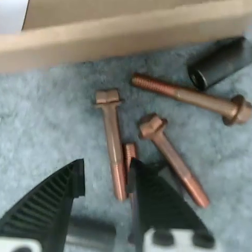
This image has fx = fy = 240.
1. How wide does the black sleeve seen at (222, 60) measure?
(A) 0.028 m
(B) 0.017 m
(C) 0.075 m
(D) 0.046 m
(B)
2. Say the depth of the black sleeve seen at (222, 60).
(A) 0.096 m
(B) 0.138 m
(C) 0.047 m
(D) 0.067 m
(B)
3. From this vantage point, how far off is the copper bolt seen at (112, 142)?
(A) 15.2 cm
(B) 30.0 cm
(A)
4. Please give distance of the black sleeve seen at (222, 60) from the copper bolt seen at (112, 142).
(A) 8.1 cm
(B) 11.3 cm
(A)
